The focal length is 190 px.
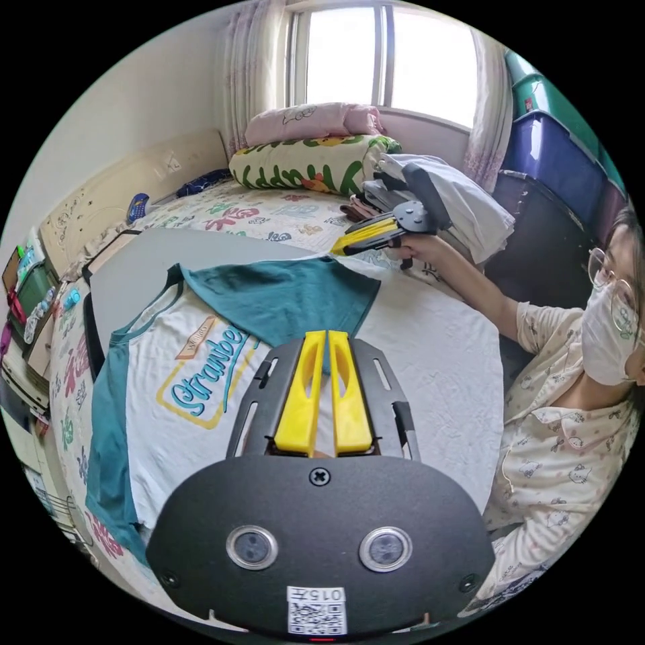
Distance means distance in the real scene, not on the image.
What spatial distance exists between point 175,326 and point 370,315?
1.886 feet

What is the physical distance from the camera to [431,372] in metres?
0.40

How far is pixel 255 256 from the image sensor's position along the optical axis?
2.182ft

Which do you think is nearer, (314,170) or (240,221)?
(240,221)

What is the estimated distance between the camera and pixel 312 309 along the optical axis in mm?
498

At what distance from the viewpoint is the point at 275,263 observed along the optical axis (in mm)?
591

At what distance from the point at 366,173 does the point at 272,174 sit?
883mm

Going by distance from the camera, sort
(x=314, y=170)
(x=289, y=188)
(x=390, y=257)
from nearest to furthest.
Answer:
(x=390, y=257)
(x=314, y=170)
(x=289, y=188)

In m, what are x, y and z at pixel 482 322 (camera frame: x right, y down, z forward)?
(0.532, -0.019, 0.504)

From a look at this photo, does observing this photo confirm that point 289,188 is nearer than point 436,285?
No

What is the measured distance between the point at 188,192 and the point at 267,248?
2.59 m

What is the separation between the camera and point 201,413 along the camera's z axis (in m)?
0.33

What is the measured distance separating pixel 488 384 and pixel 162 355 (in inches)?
34.96

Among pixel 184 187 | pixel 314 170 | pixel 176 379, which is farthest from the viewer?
pixel 184 187

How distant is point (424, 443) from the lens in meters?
0.30

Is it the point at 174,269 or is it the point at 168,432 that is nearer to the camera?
the point at 168,432

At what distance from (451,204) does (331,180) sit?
3.327 ft

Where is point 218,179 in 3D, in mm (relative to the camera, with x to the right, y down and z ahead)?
(-1649, -2312, 2084)

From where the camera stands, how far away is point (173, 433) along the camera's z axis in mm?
291

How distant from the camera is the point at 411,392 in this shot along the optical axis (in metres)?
0.38

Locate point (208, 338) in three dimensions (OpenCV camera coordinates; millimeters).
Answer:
(-305, 28, 442)

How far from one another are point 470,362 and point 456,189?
725mm

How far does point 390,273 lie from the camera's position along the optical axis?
633 millimetres
